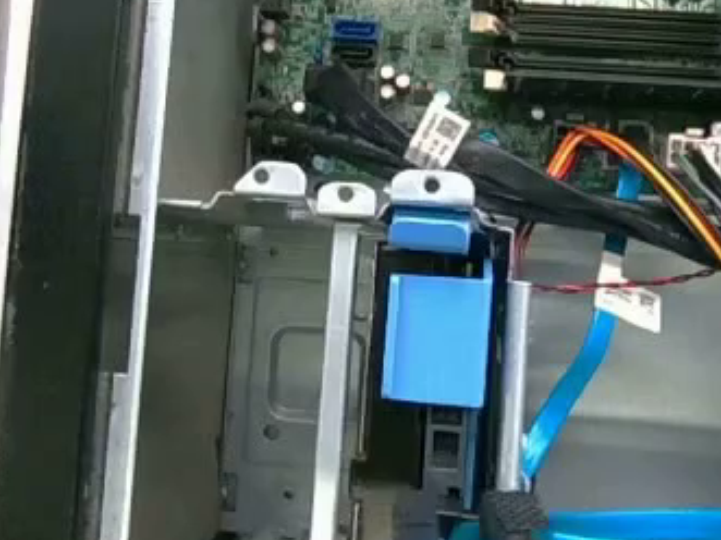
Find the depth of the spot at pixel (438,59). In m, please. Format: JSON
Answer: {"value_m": 0.318}
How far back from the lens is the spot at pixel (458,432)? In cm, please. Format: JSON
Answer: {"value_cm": 18.5}
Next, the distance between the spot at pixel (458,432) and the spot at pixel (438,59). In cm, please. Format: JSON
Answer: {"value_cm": 17.4}
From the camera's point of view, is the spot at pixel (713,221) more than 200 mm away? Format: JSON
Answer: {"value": true}
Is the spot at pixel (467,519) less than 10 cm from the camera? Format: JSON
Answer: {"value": false}
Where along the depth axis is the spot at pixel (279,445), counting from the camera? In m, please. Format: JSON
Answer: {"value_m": 0.341}
